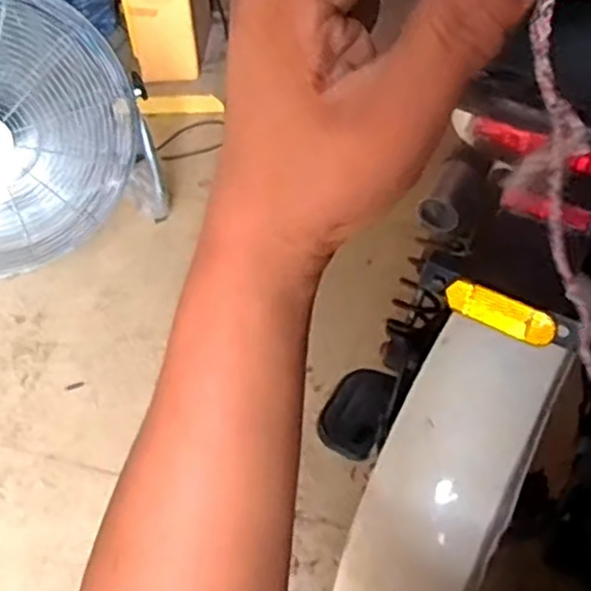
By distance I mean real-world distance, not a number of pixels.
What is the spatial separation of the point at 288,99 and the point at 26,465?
0.97 metres

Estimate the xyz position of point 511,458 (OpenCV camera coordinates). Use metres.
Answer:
(0.164, 0.121, 0.554)

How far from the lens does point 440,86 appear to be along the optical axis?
17.9 cm

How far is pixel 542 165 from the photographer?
21.6 centimetres

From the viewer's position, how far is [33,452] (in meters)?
1.04

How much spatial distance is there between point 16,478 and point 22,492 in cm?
2.8

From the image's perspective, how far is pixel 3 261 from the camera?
3.994 feet

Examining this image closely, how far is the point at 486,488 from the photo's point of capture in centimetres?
55.1

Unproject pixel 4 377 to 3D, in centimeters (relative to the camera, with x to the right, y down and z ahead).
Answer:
(-47.1, 12.9, 113.1)

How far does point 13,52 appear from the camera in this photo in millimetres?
1058

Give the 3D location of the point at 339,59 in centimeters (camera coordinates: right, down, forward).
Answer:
(1.2, -6.7, 19.3)

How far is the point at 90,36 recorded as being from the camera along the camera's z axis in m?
1.16

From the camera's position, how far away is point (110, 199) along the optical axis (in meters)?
1.23

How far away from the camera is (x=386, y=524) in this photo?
576mm

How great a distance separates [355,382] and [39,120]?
0.69 m

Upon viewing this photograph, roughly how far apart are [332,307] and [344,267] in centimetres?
7.9

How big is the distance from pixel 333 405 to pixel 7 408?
0.58 metres
